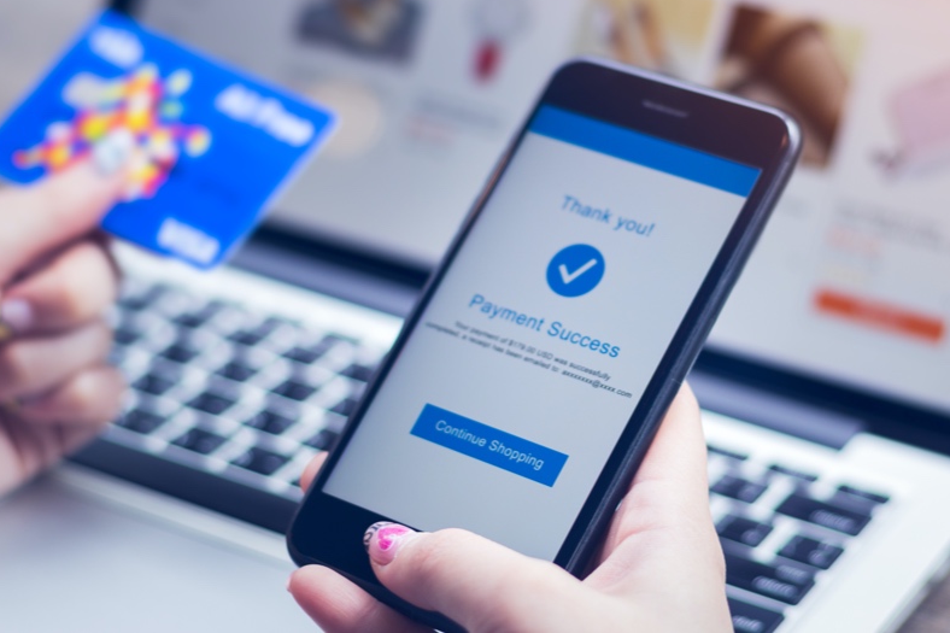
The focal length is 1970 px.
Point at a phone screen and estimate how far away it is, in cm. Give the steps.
Pixel: (543, 334)
Endpoints: (415, 525), (670, 141)
Size in the image = √((670 − 415)² + (525 − 141)²) = 461 px
Physical size ≈ 10.7 cm
Depth = focal length × physical size / size in the image = 1970 × 10.7 / 461 = 45.7 cm
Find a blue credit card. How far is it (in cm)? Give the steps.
Pixel: (160, 139)
Endpoints: (19, 105), (299, 170)
Size in the image = √((299 − 19)² + (170 − 105)²) = 287 px
Physical size ≈ 7.9 cm
Depth = focal length × physical size / size in the image = 1970 × 7.9 / 287 = 54.2 cm
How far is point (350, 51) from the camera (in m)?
0.632
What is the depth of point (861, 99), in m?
0.571
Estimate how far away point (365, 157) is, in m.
0.629
